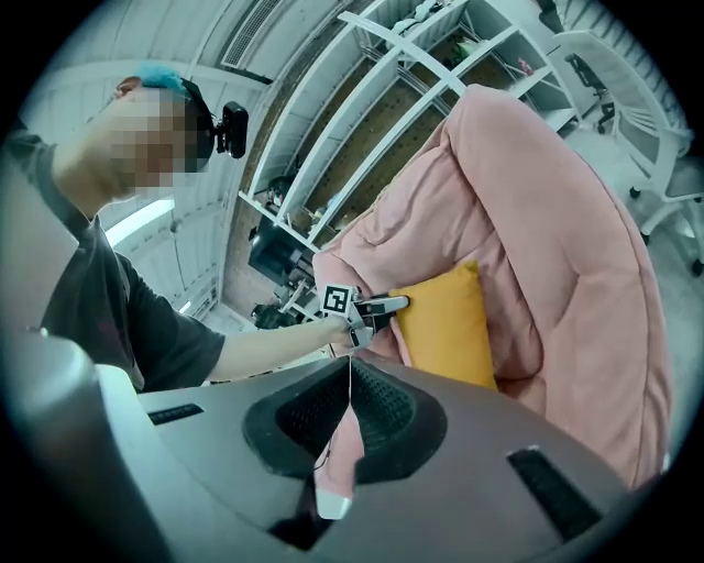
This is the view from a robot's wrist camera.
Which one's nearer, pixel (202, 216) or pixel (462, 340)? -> pixel (462, 340)
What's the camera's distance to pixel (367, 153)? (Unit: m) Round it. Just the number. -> 1.6
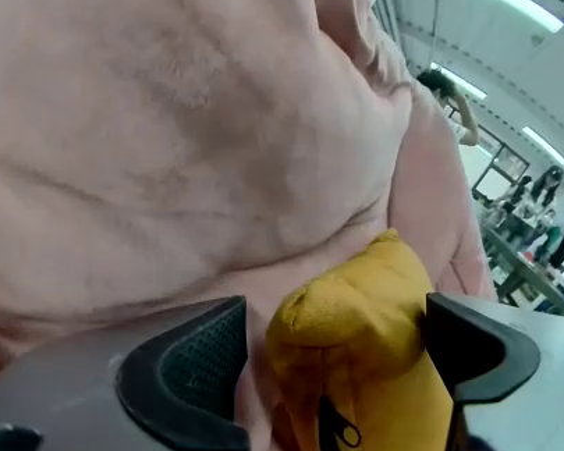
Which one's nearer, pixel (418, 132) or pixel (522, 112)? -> pixel (418, 132)
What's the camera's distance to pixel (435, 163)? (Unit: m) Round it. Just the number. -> 0.3
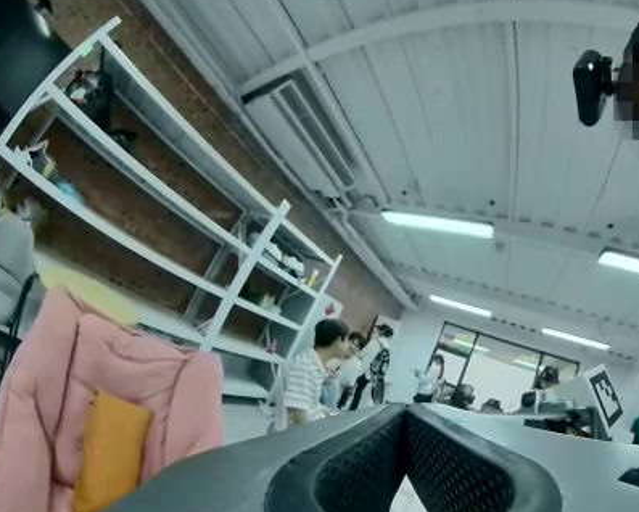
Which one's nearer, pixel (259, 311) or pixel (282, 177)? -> pixel (259, 311)
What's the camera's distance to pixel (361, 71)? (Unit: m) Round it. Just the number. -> 1.8
